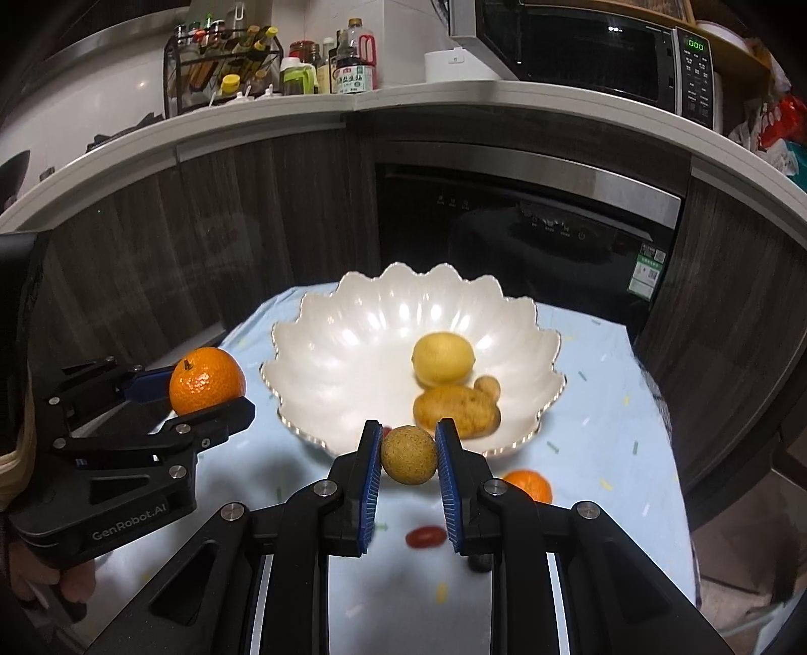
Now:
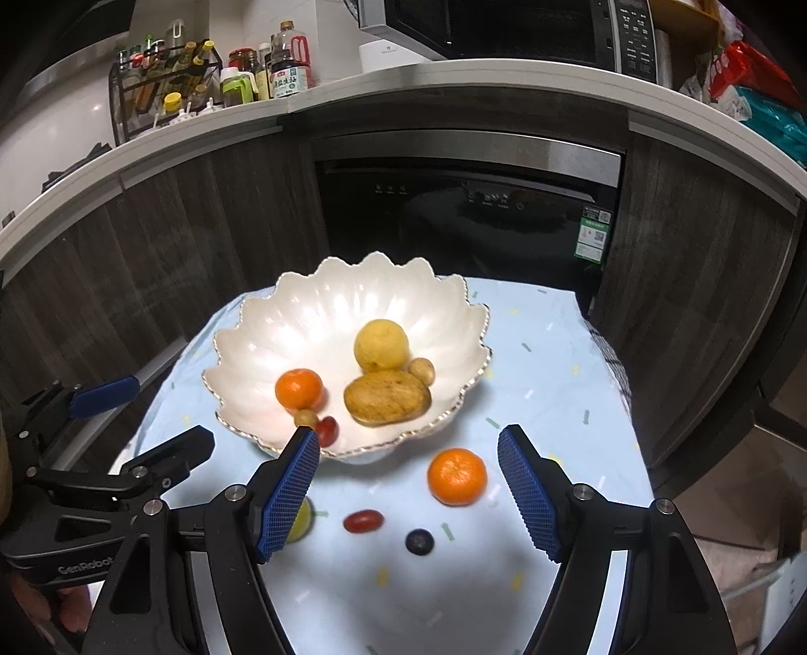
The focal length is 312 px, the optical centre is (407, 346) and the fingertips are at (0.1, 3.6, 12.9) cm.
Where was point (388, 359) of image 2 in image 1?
[454, 373]
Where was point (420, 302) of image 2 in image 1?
[486, 320]
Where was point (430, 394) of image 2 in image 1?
[500, 413]
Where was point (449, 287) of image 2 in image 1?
[518, 309]
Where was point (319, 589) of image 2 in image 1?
[372, 604]
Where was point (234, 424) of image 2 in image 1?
[298, 425]
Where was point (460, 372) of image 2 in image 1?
[529, 394]
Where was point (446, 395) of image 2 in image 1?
[515, 416]
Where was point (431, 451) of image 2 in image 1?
[498, 470]
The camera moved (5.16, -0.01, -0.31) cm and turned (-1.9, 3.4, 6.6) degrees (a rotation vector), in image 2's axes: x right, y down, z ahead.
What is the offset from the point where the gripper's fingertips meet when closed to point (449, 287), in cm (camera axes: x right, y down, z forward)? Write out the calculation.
In image 1: (518, 309)
Lens distortion: too large to triangulate
Depth by eye: about 34.0 cm
Right of the camera = (x - centre x) * depth / focal length = (449 - 407) * 34.0 / 312 = 4.6 cm
Down from the camera = (y - centre y) * depth / focal length = (287 - 346) * 34.0 / 312 = -6.4 cm
Offset = (right, down, depth) - fingertips = (4.6, -6.4, 34.0) - (0.1, 3.6, 12.9) = (4.5, -10.0, 21.1) cm
Between the fingers? no
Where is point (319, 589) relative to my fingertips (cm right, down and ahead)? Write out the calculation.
In image 1: (372, 604)
Lens distortion: too large to triangulate
Depth by eye: about 16.8 cm
Right of the camera: about -6.5 cm
Down from the camera: about 17.7 cm
Offset = (right, down, depth) - fingertips = (-6.5, 17.7, 16.8) - (0.1, 3.6, 12.9) = (-6.6, 14.1, 3.9) cm
Between the fingers? no
